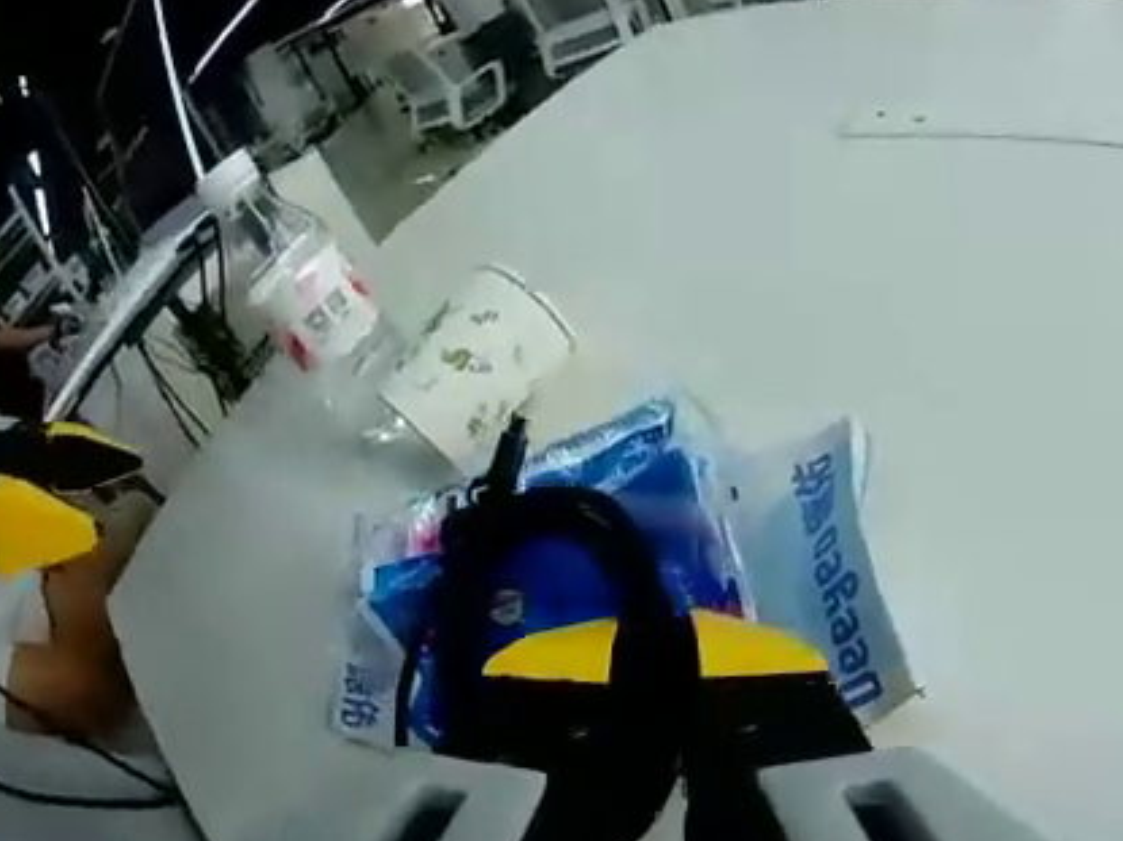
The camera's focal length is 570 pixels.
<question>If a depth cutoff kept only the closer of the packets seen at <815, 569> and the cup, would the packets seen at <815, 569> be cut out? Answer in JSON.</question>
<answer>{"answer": "no"}</answer>
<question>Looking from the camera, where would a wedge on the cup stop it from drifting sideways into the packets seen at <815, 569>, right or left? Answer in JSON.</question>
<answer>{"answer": "right"}</answer>
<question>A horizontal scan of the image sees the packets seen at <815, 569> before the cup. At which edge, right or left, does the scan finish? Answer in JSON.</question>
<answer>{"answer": "left"}</answer>
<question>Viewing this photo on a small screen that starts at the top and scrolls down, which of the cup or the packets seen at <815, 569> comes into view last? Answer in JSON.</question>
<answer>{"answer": "the packets"}</answer>
